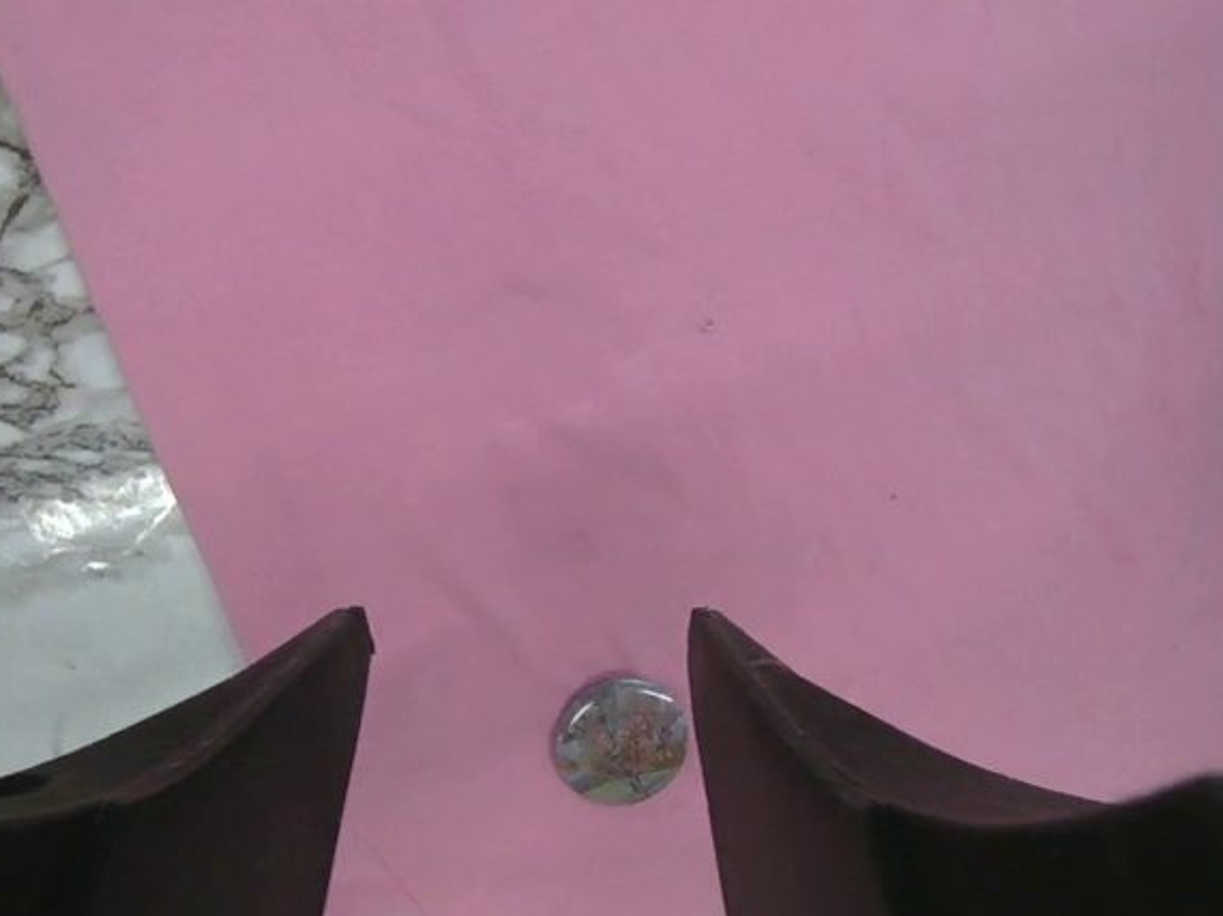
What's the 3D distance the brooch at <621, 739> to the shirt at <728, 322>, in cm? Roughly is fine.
14 centimeters.
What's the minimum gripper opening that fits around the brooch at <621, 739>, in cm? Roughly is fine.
4 centimeters.
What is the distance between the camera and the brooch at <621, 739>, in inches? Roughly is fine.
11 inches.
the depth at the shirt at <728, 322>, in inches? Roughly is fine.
11 inches.
